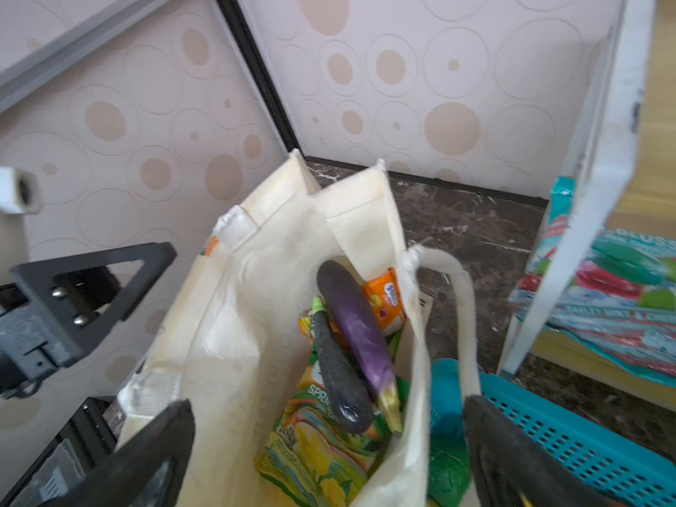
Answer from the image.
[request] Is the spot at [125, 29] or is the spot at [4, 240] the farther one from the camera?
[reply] the spot at [125, 29]
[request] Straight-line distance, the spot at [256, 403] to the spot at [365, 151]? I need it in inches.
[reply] about 22.6 inches
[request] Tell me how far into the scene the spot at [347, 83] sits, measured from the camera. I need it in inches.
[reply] about 23.0 inches
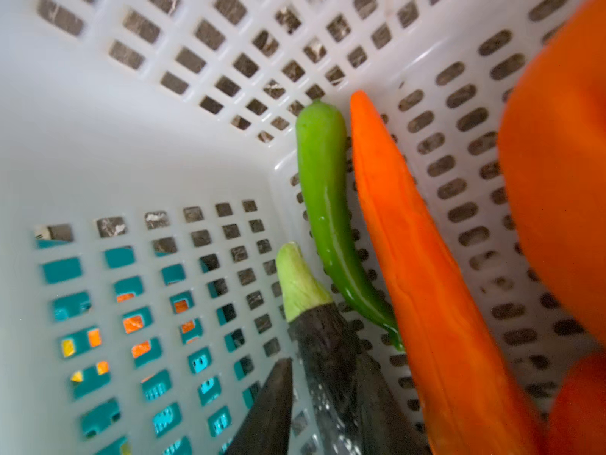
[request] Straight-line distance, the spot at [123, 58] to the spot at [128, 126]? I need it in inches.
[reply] about 0.9 inches
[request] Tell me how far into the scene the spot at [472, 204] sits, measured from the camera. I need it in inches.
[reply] about 3.7 inches
